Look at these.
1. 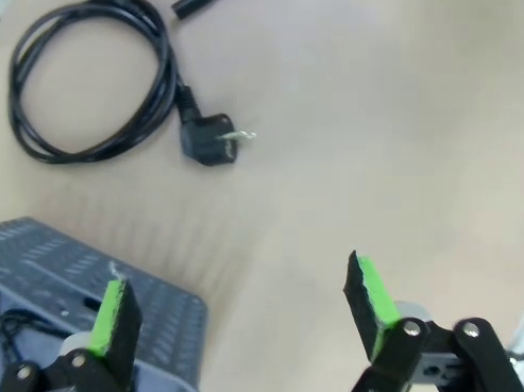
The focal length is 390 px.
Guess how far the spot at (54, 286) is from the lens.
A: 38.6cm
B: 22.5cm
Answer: B
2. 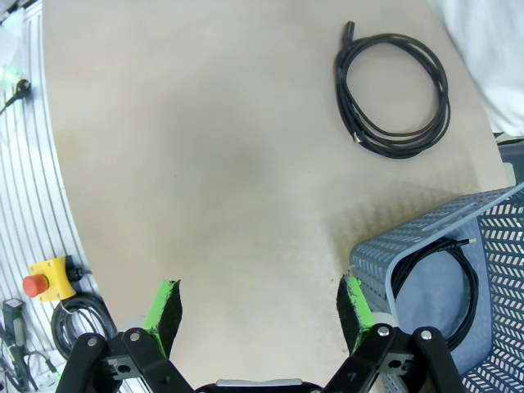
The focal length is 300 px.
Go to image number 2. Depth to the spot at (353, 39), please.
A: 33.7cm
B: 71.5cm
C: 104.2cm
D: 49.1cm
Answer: A
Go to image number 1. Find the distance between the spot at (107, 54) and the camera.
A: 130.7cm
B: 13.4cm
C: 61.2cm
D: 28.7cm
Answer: D
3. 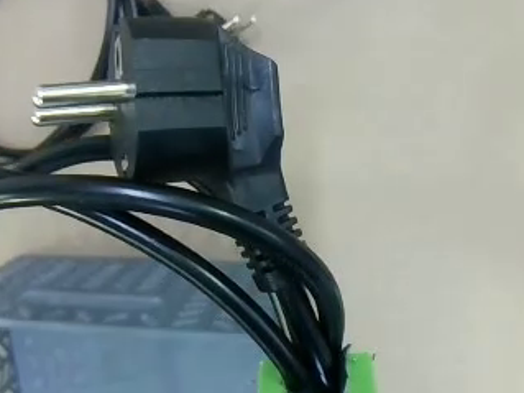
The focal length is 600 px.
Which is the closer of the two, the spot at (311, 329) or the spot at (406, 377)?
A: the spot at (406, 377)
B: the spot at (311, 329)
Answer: B
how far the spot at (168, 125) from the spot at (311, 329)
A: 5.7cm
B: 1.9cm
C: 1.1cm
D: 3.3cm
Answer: A
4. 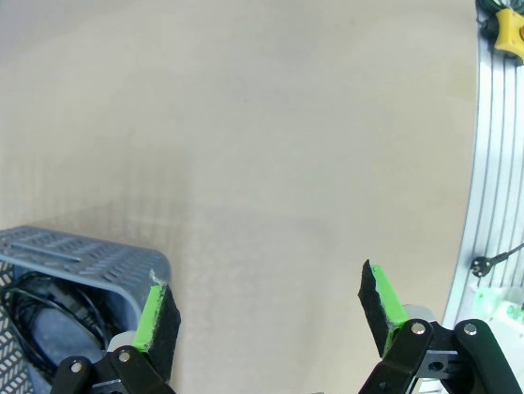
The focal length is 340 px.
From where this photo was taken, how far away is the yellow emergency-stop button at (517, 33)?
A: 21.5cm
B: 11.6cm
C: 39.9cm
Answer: C
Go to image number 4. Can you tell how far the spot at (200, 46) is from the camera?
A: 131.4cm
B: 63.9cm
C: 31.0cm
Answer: C
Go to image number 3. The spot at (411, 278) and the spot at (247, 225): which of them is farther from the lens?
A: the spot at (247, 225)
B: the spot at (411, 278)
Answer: B
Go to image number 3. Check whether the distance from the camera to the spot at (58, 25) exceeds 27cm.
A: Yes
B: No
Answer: A
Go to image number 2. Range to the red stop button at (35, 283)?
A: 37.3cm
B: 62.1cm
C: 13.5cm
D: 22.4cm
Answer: A
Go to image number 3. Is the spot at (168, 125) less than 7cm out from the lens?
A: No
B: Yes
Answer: A
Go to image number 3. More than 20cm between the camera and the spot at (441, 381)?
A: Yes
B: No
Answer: A
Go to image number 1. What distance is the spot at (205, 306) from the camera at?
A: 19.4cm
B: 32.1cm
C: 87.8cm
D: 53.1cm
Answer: B
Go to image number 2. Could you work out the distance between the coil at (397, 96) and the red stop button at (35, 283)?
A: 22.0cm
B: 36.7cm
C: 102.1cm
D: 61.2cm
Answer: D
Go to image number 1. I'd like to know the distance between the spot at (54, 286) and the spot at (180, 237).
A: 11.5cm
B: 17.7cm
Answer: A
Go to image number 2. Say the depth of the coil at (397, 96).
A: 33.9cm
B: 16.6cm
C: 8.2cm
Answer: A
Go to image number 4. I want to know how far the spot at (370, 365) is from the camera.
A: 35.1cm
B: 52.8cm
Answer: A
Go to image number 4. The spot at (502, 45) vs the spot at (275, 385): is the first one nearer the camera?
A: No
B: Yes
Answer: A
